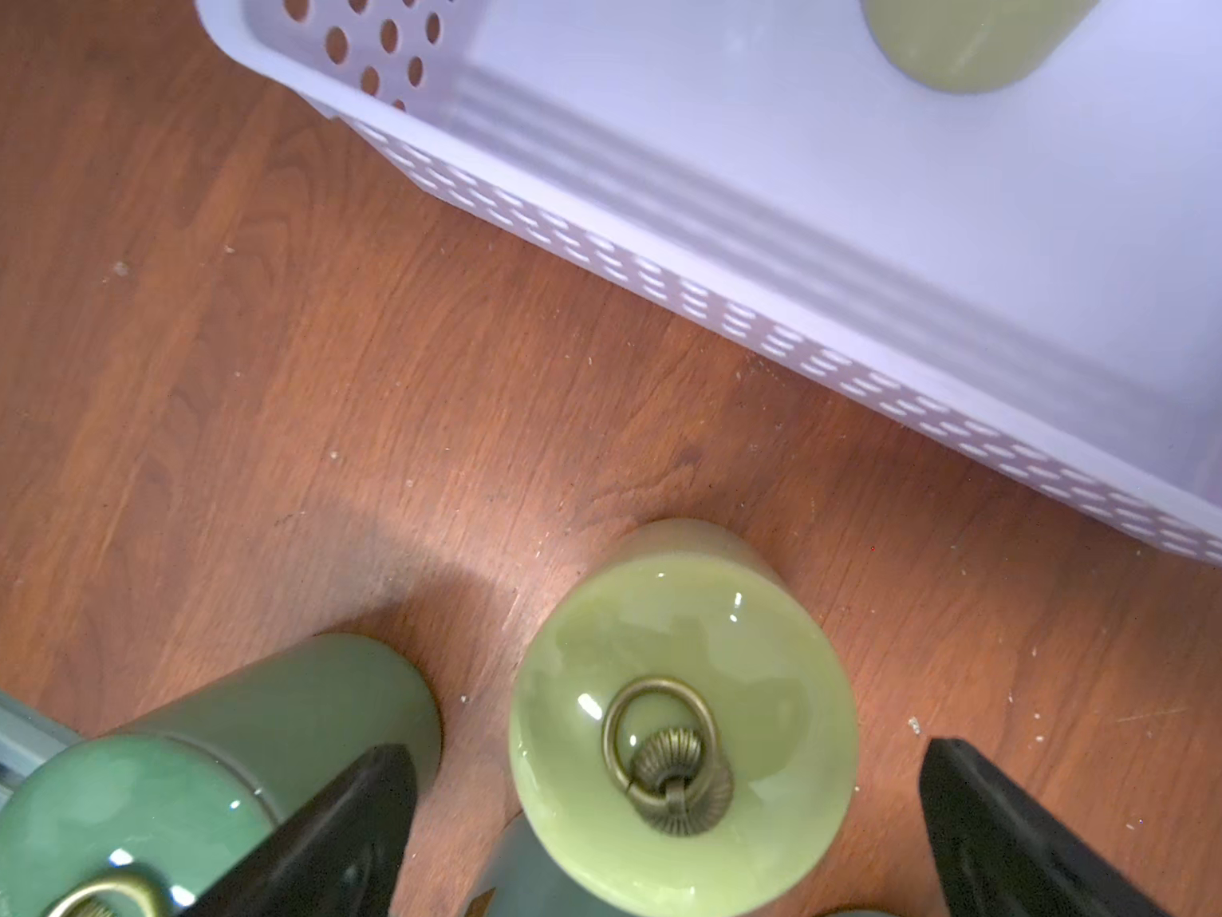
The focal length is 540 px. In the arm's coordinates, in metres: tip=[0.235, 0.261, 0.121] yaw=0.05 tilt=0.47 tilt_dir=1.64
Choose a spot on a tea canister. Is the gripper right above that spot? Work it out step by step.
Tea canister: pixel (682, 720)
Where the gripper would land: (676, 736)
Gap right in the picture ≈ 0.001 m
Gap up in the picture ≈ 0.003 m
Picture right, in the arm's axes = (cos(yaw), sin(yaw)) = (cos(0.05), sin(0.05)) = (0.999, 0.050)
Picture up, in the arm's axes = (-sin(yaw), cos(yaw)) = (-0.050, 0.999)
Move = gap right * picture right + gap up * picture up = 0.001 * (0.999, 0.050) + 0.003 * (-0.050, 0.999) = (0.001, 0.003) m
Target = tip + move = (0.235, 0.261) + (0.001, 0.003) = (0.236, 0.264) m
Distance to move = sqrt(0.001^2 + 0.003^2) = 0.003 m
Lined up (within 0.02 m)? 0.003 < 0.02, so yes
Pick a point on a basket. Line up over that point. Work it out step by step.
Basket: pixel (678, 273)
Where the gripper would land: (676, 736)
Gap right in the picture ≈ 0.000 m
Gap up in the picture ≈ 0.093 m
Picture right, in the arm's axes = (cos(yaw), sin(yaw)) = (cos(0.05), sin(0.05)) = (0.999, 0.050)
Picture up, in the arm's axes = (-sin(yaw), cos(yaw)) = (-0.050, 0.999)
Move = gap right * picture right + gap up * picture up = 0.000 * (0.999, 0.050) + 0.093 * (-0.050, 0.999) = (-0.005, 0.093) m
Target = tip + move = (0.235, 0.261) + (-0.005, 0.093) = (0.230, 0.354) m
Distance to move = sqrt((-0.005)^2 + 0.093^2) = 0.093 m
Lined up before moving (within 0.02 m)? 0.093 >= 0.02, so no
